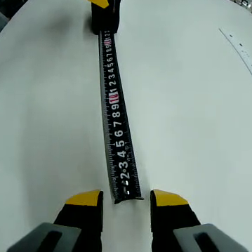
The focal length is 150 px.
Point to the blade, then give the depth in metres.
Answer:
(114, 102), 0.152 metres

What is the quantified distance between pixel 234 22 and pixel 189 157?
0.484 meters

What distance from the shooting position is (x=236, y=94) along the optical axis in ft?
0.595

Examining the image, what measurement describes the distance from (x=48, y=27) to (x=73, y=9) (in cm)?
8.1

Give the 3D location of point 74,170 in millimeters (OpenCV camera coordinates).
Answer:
(-52, 45, 137)

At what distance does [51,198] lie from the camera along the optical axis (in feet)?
0.410

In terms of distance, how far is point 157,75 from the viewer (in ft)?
0.594

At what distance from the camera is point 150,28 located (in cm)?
22.0

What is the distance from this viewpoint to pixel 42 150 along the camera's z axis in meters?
0.142

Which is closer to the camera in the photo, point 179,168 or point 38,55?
point 179,168

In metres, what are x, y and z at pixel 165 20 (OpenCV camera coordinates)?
(0.079, -0.214, 0.237)

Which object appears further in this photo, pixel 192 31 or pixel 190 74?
pixel 192 31

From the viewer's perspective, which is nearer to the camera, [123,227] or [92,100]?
[123,227]

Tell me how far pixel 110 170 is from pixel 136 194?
3.3 cm

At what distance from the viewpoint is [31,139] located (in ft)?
0.474

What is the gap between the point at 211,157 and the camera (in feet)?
0.483

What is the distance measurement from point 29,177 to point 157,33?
11.04 inches

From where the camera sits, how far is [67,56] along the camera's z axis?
187 mm
